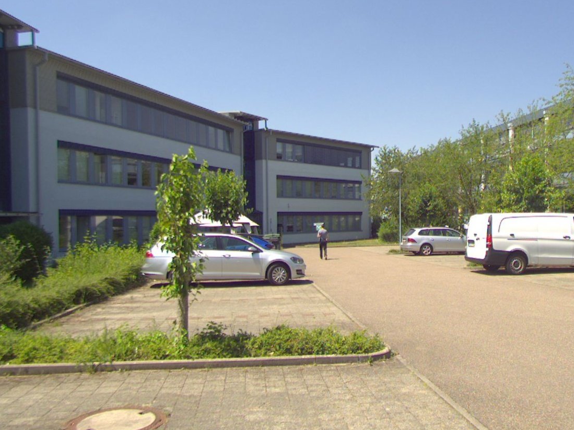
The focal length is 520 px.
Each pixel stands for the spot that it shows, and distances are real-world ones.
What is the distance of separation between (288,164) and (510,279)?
35.3 meters

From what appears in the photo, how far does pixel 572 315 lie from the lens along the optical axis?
804cm

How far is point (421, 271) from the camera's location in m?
16.8

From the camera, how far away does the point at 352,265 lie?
67.4 feet

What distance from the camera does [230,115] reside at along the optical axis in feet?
143

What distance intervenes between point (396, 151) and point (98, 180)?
82.7 feet

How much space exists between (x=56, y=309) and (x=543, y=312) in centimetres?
855

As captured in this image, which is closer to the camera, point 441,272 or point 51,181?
point 441,272

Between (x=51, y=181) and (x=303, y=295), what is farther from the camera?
(x=51, y=181)

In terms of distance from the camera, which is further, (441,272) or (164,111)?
(164,111)

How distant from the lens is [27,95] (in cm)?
2474

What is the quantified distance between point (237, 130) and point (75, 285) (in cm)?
3254

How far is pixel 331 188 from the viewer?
52.0 meters

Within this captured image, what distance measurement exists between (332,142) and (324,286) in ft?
129

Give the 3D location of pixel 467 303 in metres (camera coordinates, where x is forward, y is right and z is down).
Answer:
(9.76, 3.52, 1.66)

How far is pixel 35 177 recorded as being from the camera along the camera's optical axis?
25.0 metres

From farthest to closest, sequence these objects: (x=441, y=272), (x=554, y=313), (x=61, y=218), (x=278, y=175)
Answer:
(x=278, y=175), (x=61, y=218), (x=441, y=272), (x=554, y=313)

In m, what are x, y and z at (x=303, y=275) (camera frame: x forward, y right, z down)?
(16.96, 0.56, 1.91)

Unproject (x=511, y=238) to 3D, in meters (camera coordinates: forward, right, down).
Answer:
(15.19, 6.85, 0.68)

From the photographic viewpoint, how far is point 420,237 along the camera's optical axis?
86.4ft

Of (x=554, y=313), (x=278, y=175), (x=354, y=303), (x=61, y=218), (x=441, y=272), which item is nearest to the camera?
(x=554, y=313)

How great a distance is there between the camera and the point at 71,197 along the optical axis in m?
26.9

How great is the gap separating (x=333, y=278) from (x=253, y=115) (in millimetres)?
31272
